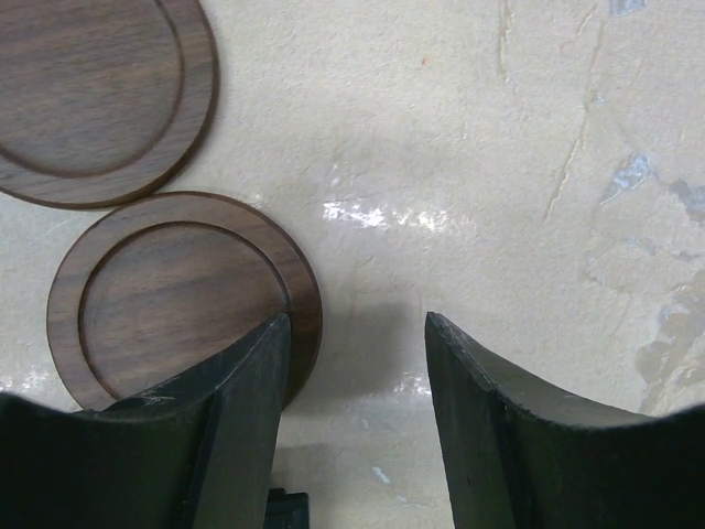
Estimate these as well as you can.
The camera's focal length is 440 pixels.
Tell me: pixel (269, 393) or pixel (93, 174), which is nearer the camera? Pixel (269, 393)
Tell me: pixel (235, 457) or pixel (477, 49), which is nearer the camera? Pixel (235, 457)
what's the real distance pixel (402, 352) to pixel (518, 92) 11.0 cm
